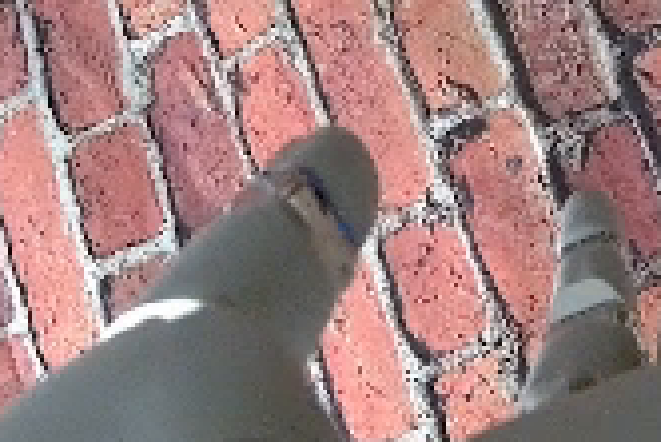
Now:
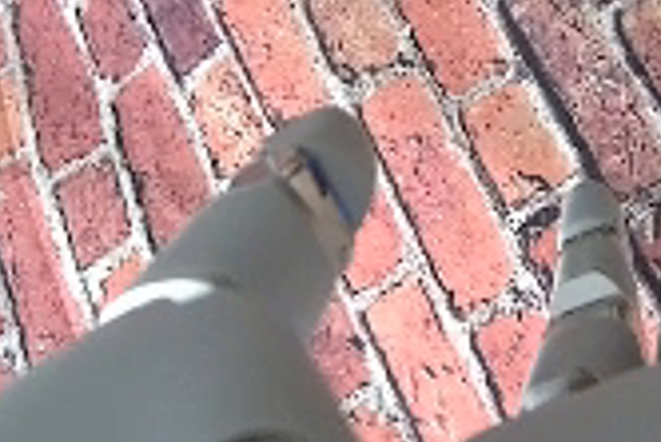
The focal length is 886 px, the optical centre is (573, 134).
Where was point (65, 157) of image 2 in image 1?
out of view
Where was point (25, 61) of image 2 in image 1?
out of view
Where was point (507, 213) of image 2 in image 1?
[430, 119]
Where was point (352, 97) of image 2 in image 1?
out of view
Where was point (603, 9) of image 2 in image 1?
out of view
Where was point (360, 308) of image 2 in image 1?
hidden
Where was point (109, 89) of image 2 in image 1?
out of view
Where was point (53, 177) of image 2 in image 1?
out of view
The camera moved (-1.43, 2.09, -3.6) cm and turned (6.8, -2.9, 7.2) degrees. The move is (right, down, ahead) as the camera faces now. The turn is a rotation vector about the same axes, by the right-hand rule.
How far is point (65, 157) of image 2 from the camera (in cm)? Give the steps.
Same point in image 1: out of view, so can't triangulate
Estimated depth ~ 77.7 cm
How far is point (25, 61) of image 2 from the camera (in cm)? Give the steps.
Same point in image 1: out of view, so can't triangulate
Estimated depth ~ 82.2 cm
